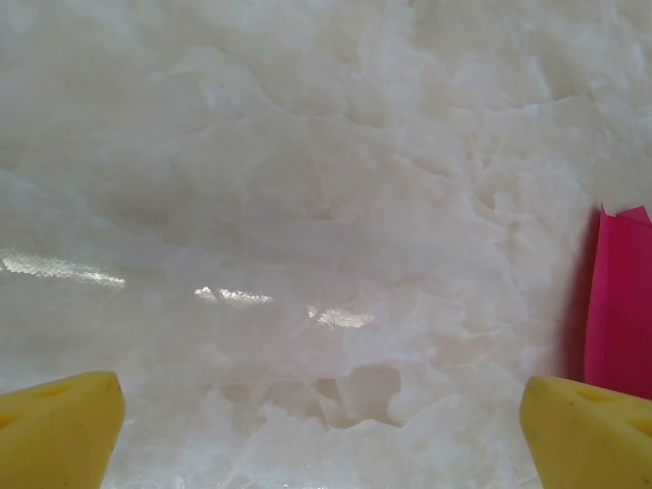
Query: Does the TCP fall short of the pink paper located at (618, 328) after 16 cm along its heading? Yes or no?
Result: no
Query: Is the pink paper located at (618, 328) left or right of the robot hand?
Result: right
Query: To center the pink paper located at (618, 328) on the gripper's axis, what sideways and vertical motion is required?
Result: 15.2 cm right and 5.4 cm down
